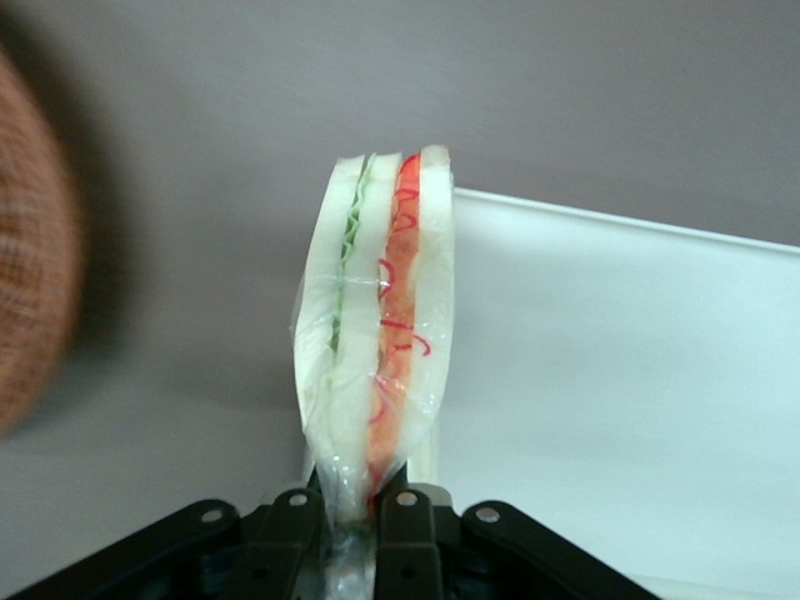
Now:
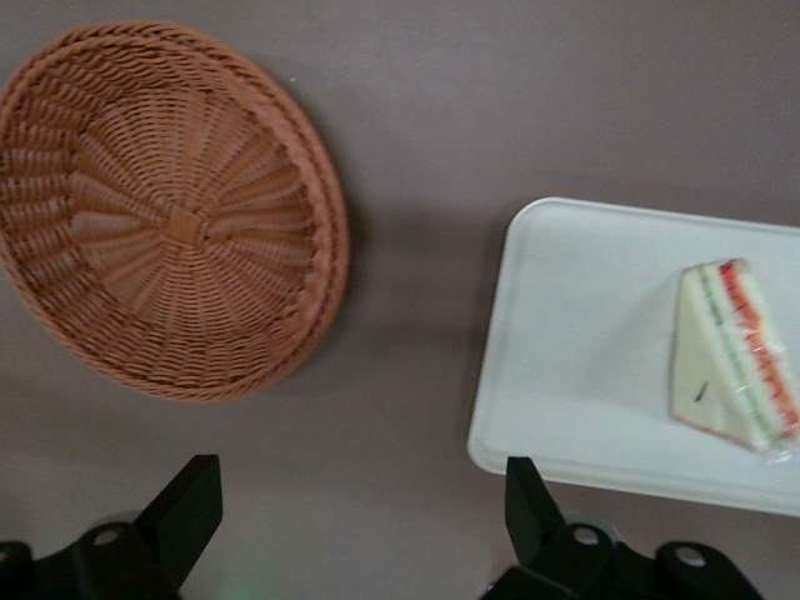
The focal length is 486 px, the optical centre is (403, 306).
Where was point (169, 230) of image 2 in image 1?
out of view
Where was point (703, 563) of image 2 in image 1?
on the gripper
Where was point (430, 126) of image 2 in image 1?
[231, 73]
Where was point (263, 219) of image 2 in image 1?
out of view
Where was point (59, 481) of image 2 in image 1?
out of view
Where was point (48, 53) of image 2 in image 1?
out of view
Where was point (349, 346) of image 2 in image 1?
[136, 392]
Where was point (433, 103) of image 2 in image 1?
[233, 37]
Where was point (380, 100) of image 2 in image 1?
[154, 29]
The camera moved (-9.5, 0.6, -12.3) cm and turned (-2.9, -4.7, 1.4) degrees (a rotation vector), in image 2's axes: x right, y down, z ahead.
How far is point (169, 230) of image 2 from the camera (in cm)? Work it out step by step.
In image 1: out of view, so can't triangulate
Depth by eye ≈ 41.6 cm
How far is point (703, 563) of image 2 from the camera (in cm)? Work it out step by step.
In image 1: it moves with the camera, so can't triangulate
Depth by eye ≈ 9.2 cm
